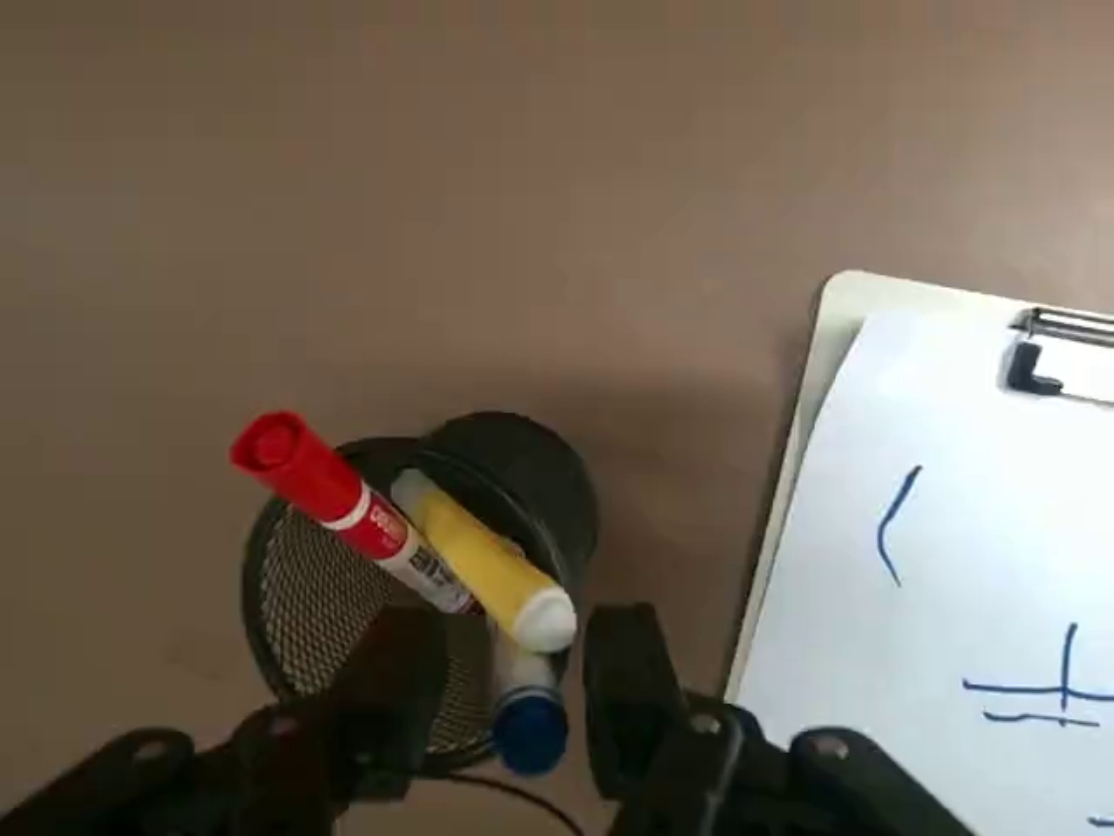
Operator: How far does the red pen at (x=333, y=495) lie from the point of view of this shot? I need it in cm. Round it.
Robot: around 15cm
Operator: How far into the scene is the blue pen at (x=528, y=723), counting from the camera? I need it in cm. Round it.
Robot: around 13cm
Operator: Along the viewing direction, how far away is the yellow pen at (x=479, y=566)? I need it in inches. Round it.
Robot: around 7in
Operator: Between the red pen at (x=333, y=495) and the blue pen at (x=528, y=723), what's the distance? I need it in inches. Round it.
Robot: around 3in
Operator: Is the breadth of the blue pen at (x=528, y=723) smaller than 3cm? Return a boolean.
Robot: true
